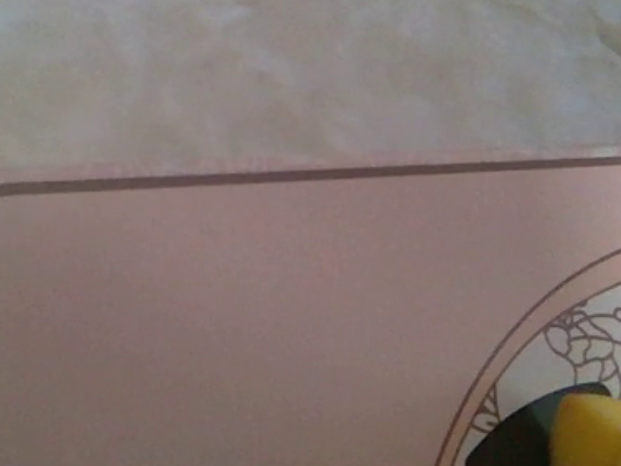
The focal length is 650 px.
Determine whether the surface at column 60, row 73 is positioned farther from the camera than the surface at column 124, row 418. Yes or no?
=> Yes
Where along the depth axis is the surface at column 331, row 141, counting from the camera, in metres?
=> 0.190 metres
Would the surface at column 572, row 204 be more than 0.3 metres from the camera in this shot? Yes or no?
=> No
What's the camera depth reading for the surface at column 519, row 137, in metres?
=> 0.219 metres
